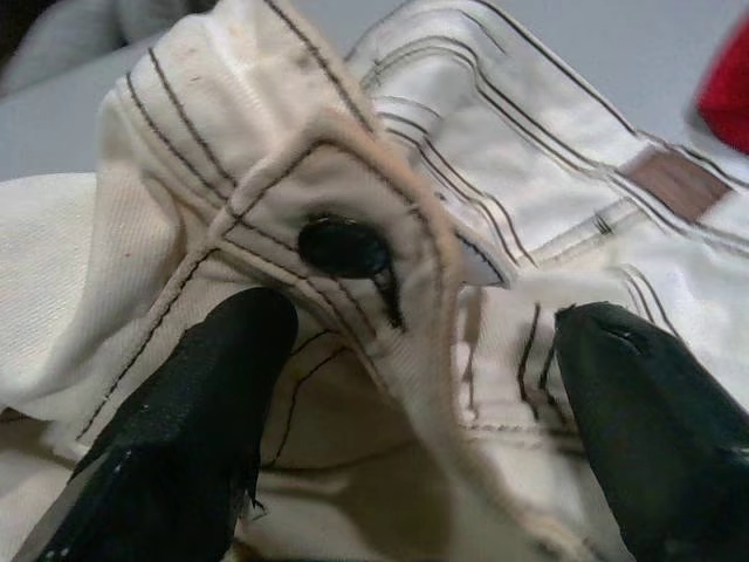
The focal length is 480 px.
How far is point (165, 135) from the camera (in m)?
0.088
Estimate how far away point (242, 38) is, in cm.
9.0
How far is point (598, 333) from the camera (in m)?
0.084
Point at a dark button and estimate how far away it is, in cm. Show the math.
Pixel: (342, 247)
Edges: (299, 241), (387, 253)
Span in the image = sqrt((387 - 299)^2 + (253 - 241)^2) = 89 px
True span ≈ 1.5 cm
Depth = focal length * true span / span in the image = 480 * 1.5 / 89 = 8.1 cm
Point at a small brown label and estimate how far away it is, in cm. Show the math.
Pixel: (674, 182)
Edges: (640, 154), (711, 207)
Span in the image = sqrt((711 - 640)^2 + (207 - 154)^2) = 89 px
True span ≈ 3.7 cm
Depth = focal length * true span / span in the image = 480 * 3.7 / 89 = 20.0 cm
